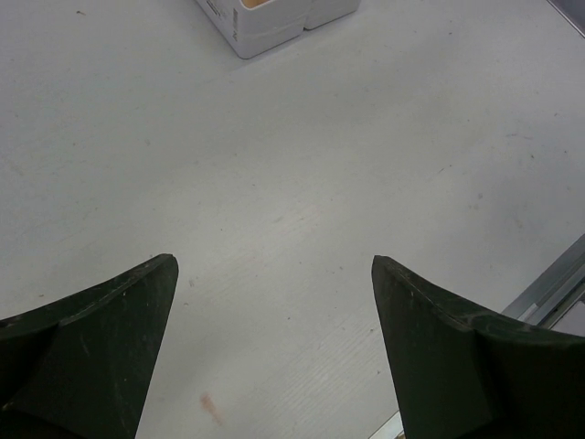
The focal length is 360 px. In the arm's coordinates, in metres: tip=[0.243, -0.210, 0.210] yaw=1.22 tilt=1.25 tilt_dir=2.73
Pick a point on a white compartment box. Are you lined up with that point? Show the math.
White compartment box: at (259, 26)
Going straight down, the gripper lands at: (242, 314)
Offset right in the image: about 0.000 m
Offset up in the image: about 0.286 m
Image right, in the arm's axes = (cos(yaw), sin(yaw)) = (cos(1.22), sin(1.22)) = (0.344, 0.939)
Image up, in the arm's axes = (-sin(yaw), cos(yaw)) = (-0.939, 0.344)
Move = offset right * image right + offset up * image up = 0.000 * (0.344, 0.939) + 0.286 * (-0.939, 0.344) = (-0.269, 0.098) m
Goal = tip + move = (0.243, -0.210) + (-0.269, 0.098) = (-0.026, -0.112) m
Distance to move = sqrt((-0.269)^2 + 0.098^2) = 0.286 m
Lined up (within 0.02 m)? 0.286 >= 0.02, so no
